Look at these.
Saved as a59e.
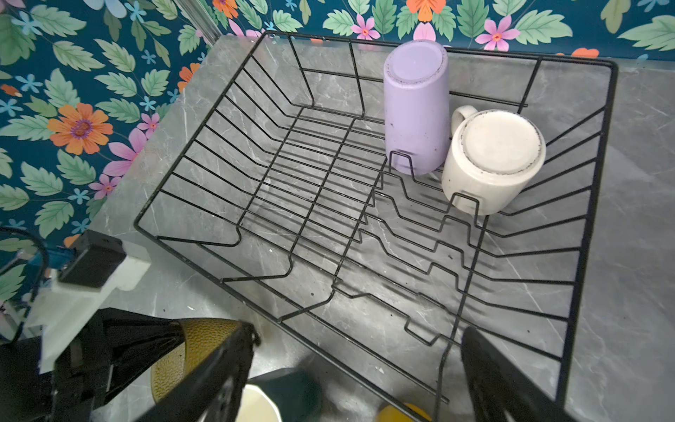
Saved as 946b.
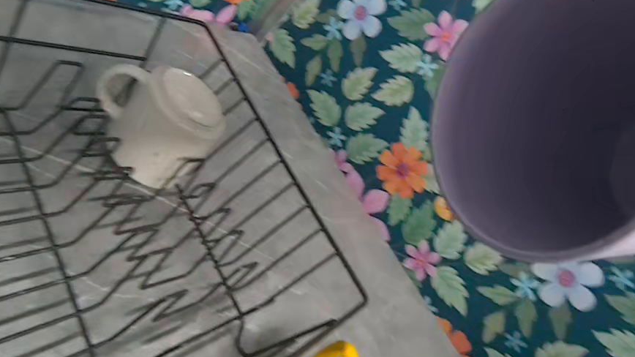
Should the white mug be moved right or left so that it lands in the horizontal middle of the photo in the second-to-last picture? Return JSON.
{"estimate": "left"}
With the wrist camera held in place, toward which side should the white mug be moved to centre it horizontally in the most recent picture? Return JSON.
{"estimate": "right"}
